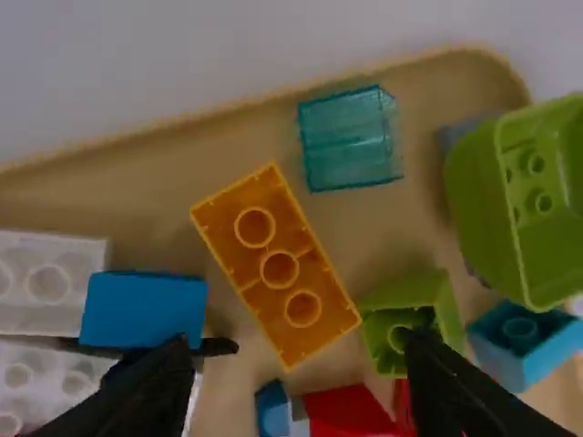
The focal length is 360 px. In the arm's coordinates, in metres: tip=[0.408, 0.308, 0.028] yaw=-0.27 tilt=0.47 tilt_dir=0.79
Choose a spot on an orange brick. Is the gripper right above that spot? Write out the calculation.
Orange brick: at (253, 228)
Where the gripper would land: (283, 323)
Error right in the image ≈ -0.009 m
Error up in the image ≈ 0.032 m
Image right, in the arm's axes = (cos(yaw), sin(yaw)) = (cos(-0.27), sin(-0.27)) = (0.964, -0.267)
Image up, in the arm's axes = (-sin(yaw), cos(yaw)) = (0.267, 0.964)
Move = error right · image right + error up · image up = -0.009 · (0.964, -0.267) + 0.032 · (0.267, 0.964) = (0.000, 0.033) m
Goal = tip + move = (0.408, 0.308) + (0.000, 0.033) = (0.408, 0.341) m
Length of the move = √(0.000² + 0.033²) = 0.033 m
Lined up (within 0.02 m)? 0.033 ≥ 0.02, so no
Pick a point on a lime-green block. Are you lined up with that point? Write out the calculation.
Lime-green block: at (513, 170)
Where the gripper would land: (283, 323)
Error right in the image ≈ 0.093 m
Error up in the image ≈ 0.052 m
Image right, in the arm's axes = (cos(yaw), sin(yaw)) = (cos(-0.27), sin(-0.27)) = (0.964, -0.267)
Image up, in the arm's axes = (-sin(yaw), cos(yaw)) = (0.267, 0.964)
Move = error right · image right + error up · image up = 0.093 · (0.964, -0.267) + 0.052 · (0.267, 0.964) = (0.104, 0.025) m
Goal = tip + move = (0.408, 0.308) + (0.104, 0.025) = (0.512, 0.333) m
Length of the move = √(0.104² + 0.025²) = 0.107 m
Lined up (within 0.02 m)? 0.107 ≥ 0.02, so no
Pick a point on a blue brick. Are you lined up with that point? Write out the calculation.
Blue brick: at (521, 345)
Where the gripper would land: (283, 323)
Error right in the image ≈ 0.101 m
Error up in the image ≈ -0.019 m
Image right, in the arm's axes = (cos(yaw), sin(yaw)) = (cos(-0.27), sin(-0.27)) = (0.964, -0.267)
Image up, in the arm's axes = (-sin(yaw), cos(yaw)) = (0.267, 0.964)
Move = error right · image right + error up · image up = 0.101 · (0.964, -0.267) + (-0.019) · (0.267, 0.964) = (0.092, -0.045) m
Goal = tip + move = (0.408, 0.308) + (0.092, -0.045) = (0.500, 0.263) m
Length of the move = √(0.092² + (-0.045)²) = 0.102 m
Lined up (within 0.02 m)? 0.102 ≥ 0.02, so no
